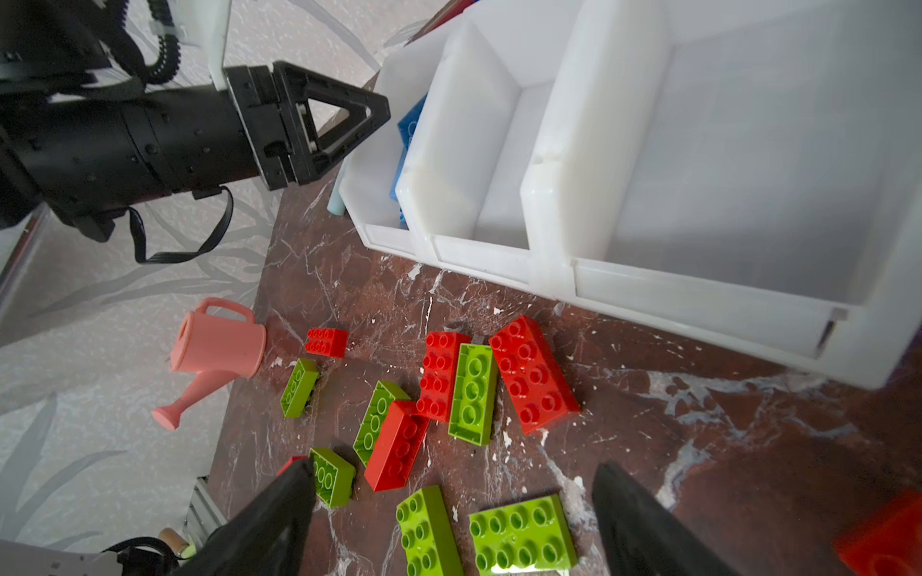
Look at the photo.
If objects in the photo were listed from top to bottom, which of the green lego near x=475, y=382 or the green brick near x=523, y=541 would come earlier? the green lego
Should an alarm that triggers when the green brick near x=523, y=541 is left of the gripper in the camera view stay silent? yes
